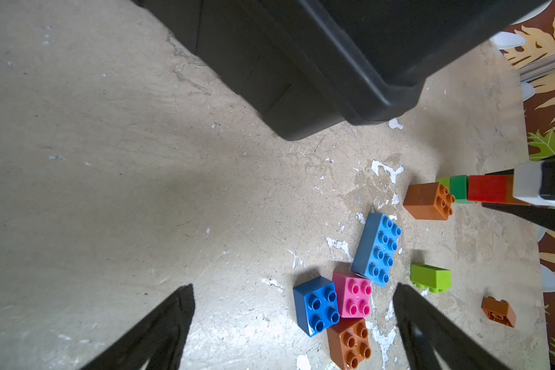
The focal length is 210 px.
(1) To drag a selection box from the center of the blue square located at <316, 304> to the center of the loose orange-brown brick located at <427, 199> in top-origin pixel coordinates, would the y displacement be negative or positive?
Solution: negative
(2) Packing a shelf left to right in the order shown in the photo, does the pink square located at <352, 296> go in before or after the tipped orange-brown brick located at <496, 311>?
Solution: before
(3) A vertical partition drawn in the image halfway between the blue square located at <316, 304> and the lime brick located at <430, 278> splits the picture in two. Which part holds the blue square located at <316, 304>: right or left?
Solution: left
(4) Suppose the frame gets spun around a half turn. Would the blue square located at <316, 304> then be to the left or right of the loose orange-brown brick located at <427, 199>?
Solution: right
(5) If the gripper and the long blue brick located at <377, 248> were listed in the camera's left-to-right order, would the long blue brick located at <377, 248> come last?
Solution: yes
